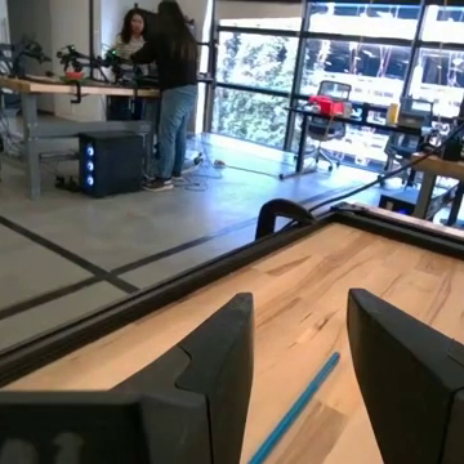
Shift the hand to face the blue pencil: how much over and up or down in cm?
2.4cm to the right / 19.0cm down

How far ahead of the fingertips, along the gripper's axis, is the blue pencil in cm?
18.2cm

